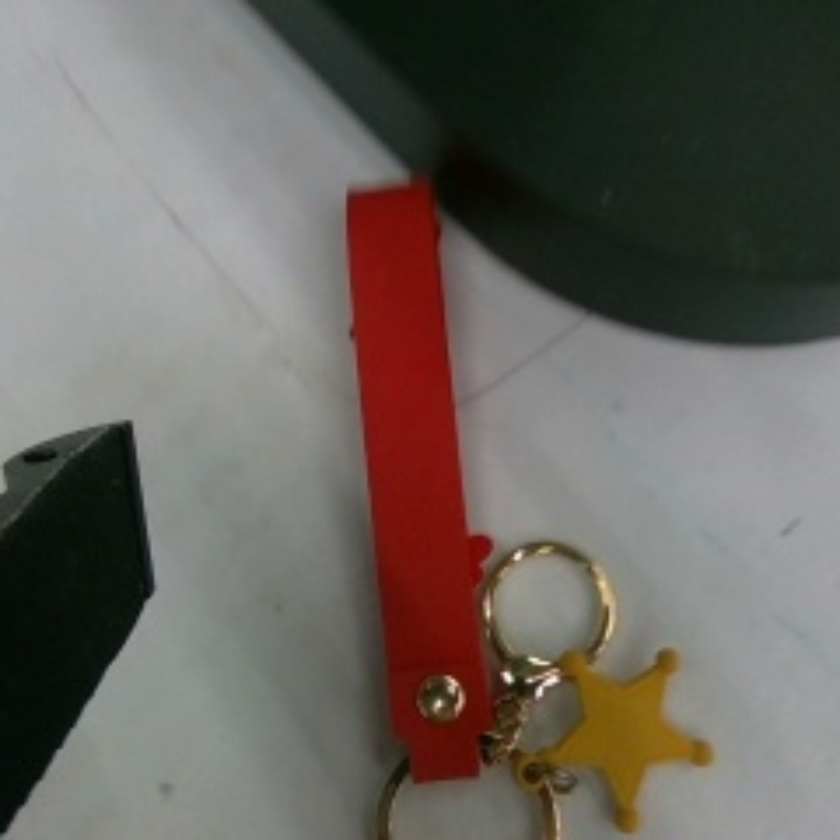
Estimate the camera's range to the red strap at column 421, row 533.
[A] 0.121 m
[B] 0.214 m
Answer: A
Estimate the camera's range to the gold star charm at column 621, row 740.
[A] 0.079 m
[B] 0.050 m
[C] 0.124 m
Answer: C
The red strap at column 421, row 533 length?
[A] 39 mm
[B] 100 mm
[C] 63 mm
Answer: B
